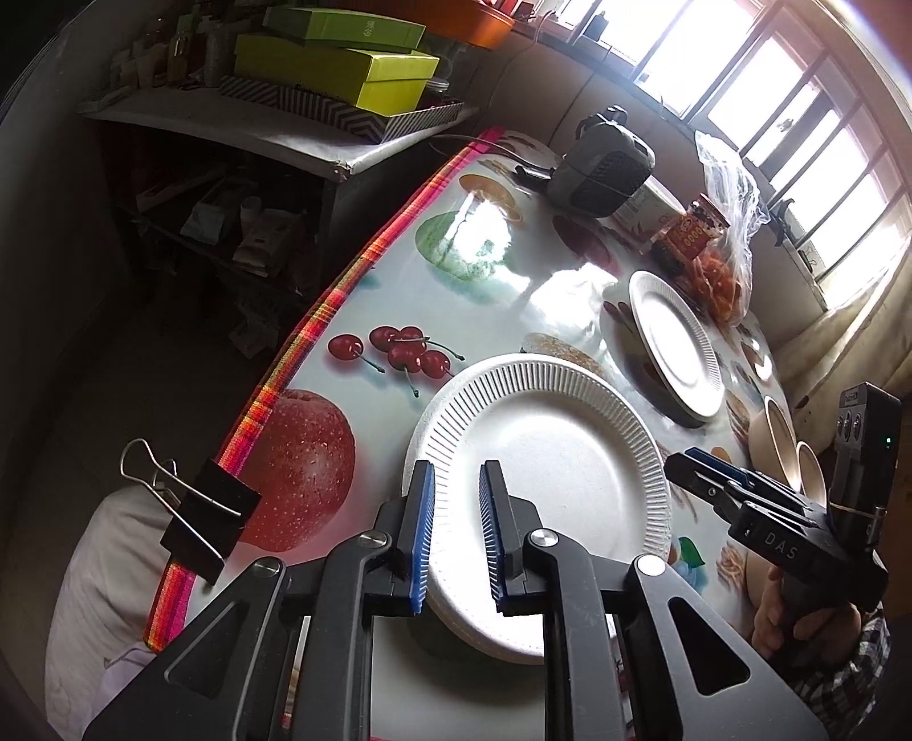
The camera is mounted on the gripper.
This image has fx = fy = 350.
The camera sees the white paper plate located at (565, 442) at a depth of 20.9 cm.
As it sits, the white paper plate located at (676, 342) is 2.1 cm tall.
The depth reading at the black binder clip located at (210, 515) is 12.0 cm.
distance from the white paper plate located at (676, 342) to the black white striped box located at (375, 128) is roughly 41.3 cm
